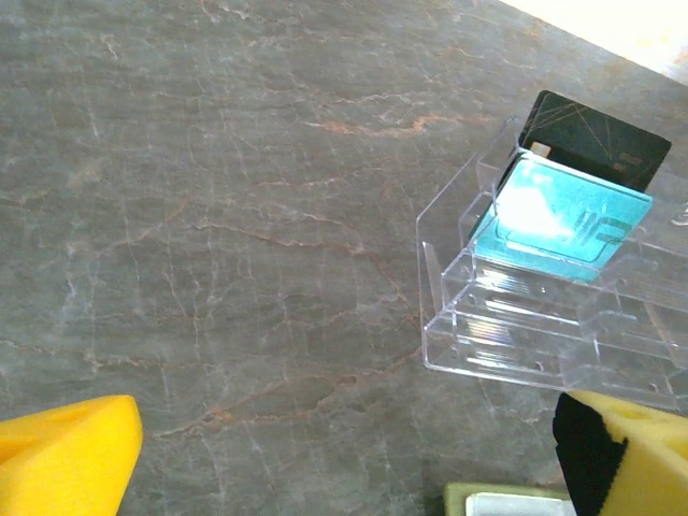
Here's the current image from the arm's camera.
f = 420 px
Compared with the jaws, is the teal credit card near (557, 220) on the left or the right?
right
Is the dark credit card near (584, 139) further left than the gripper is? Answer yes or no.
no
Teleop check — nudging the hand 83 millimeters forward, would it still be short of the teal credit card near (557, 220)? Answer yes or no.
yes
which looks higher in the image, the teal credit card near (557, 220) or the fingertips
the teal credit card near (557, 220)
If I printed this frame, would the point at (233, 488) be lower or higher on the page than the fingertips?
lower
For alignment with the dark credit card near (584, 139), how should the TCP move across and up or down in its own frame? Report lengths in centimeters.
right by 12.4, up by 3.3
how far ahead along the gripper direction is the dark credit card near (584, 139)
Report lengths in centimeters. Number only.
15.6
